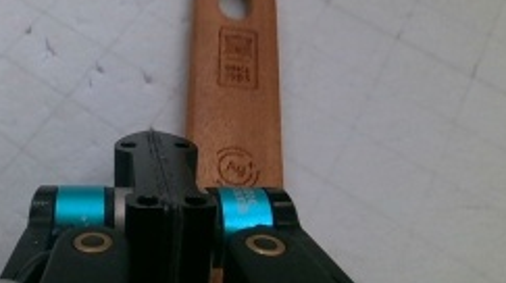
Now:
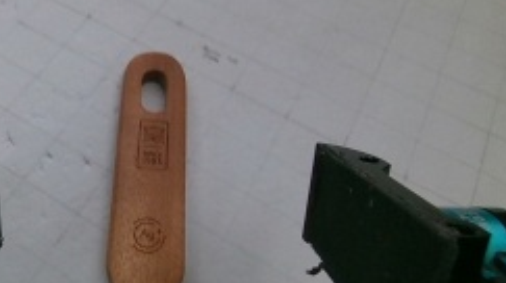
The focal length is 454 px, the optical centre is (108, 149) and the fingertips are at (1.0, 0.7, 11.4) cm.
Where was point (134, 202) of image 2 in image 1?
[217, 127]
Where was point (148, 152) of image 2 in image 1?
[232, 67]
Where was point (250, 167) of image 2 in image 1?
[355, 95]
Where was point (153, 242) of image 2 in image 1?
[243, 178]
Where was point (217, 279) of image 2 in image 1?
[321, 231]
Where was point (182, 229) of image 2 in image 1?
[279, 164]
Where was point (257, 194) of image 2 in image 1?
[365, 129]
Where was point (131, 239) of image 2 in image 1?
[215, 173]
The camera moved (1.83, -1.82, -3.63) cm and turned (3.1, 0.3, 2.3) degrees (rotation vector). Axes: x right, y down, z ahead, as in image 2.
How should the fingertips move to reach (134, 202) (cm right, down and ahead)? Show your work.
In image 1: (217, 127)
Lens distortion: small
Without the rotation = (217, 127) rotated by (-3.1, -0.3, -2.3) degrees = (214, 147)
Shift in x = 214 - 134 = 80 px
Pixels from centre = 214 - 108 = 106 px
Depth = (focal length · move right - pixels from centre · move ahead) / shift = (454 · 1.83 - 106 · (-3.63)) / 80 = (830.82 - (-384.78)) / 80 = 1215.6 / 80 = 15.2 cm
Right of the camera = (x - centre x) · depth / focal length = (134 - 108) · 15.2 / 454 = 0.9 cm
Down from the camera = (y - centre y) · depth / focal length = (202 - 149) · 15.2 / 454 = 1.8 cm
From the fingertips = (right, down, depth) - fingertips = (0.9, 1.8, 15.2) - (1.0, 0.7, 11.4) = (-0.1, 1.1, 3.8) cm
Is that point where the fingertips would close? no
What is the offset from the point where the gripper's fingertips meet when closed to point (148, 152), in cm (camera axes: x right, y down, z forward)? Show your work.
In image 1: (232, 67)
Lens distortion: small
Without the rotation = (232, 67) rotated by (-3.1, -0.3, -2.3) degrees = (226, 87)
Shift in x = 226 - 148 = 78 px
Pixels from centre = 226 - 108 = 118 px
Depth = (focal length · move right - pixels from centre · move ahead) / shift = (454 · 1.83 - 118 · (-3.63)) / 78 = (830.82 - (-428.34)) / 78 = 1259.16 / 78 = 16.1 cm
Right of the camera = (x - centre x) · depth / focal length = (148 - 108) · 16.1 / 454 = 1.4 cm
Down from the camera = (y - centre y) · depth / focal length = (152 - 149) · 16.1 / 454 = 0.1 cm
From the fingertips = (right, down, depth) - fingertips = (1.4, 0.1, 16.1) - (1.0, 0.7, 11.4) = (0.4, -0.6, 4.7) cm
Is that point where the fingertips would close? no
